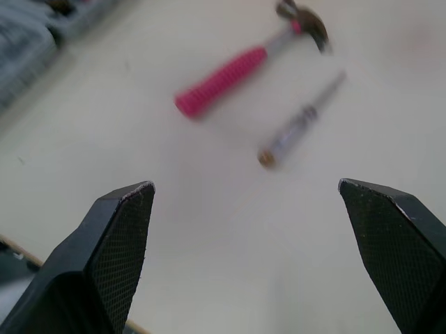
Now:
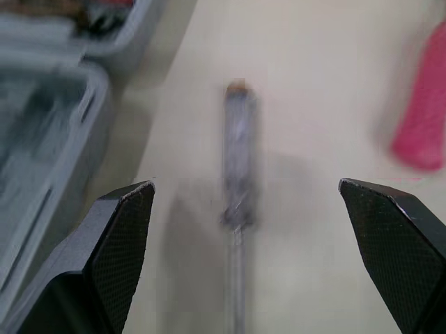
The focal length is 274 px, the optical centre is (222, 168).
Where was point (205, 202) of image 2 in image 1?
[84, 111]
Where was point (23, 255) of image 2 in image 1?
out of view
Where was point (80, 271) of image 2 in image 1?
on the gripper
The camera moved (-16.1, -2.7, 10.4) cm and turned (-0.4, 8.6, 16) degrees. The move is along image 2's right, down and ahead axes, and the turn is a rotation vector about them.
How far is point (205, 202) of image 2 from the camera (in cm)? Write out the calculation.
Match in image 1: (84, 111)
Lens distortion: small
With the camera's turn undone = (84, 111) rotated by (0.4, -8.6, -16) degrees = (16, 154)
Parallax in x = 16 - 205 = -189 px
Pixels from centre = 16 - 222 = -206 px
Depth = (focal length · move right - pixels from centre · move ahead) / parallax = (274 · (-16.1) - (-206) · 10.4) / (-189) = (-4411.4 - (-2142.4)) / (-189) = -2269 / (-189) = 12.0 cm
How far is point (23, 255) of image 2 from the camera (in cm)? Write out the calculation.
Match in image 1: out of view, so can't triangulate
Depth ≈ 8.7 cm
